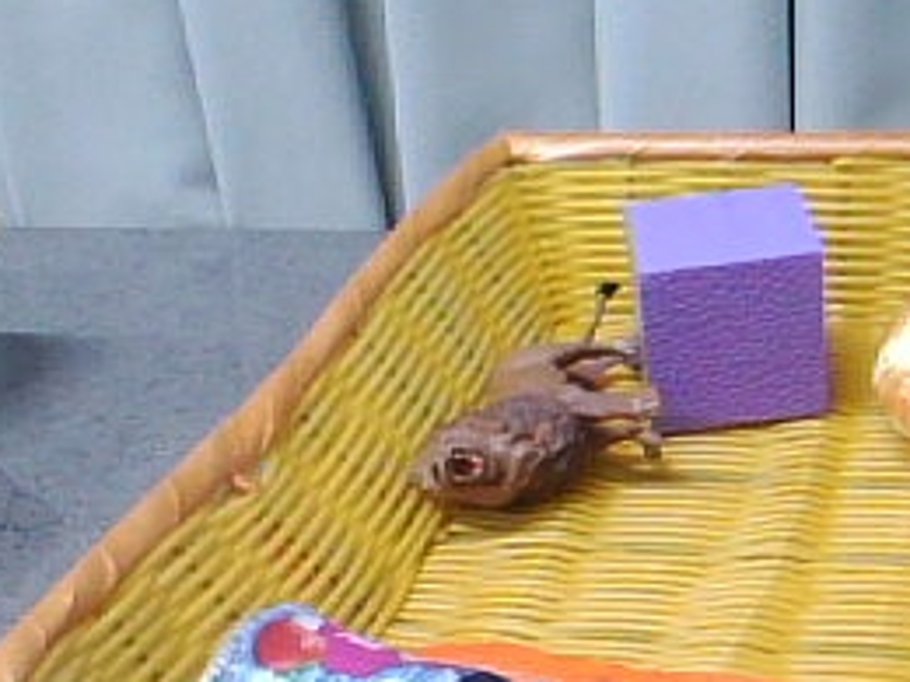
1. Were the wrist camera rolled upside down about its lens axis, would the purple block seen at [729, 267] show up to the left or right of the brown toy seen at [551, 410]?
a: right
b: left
b
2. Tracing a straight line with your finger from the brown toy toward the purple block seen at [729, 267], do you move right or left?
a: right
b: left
a
